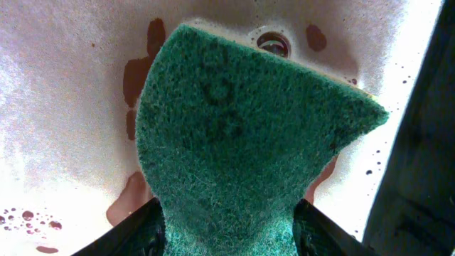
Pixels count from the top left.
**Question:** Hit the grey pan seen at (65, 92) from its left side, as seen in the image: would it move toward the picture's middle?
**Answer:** yes

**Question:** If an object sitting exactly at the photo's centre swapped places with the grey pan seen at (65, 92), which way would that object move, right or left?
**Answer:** left

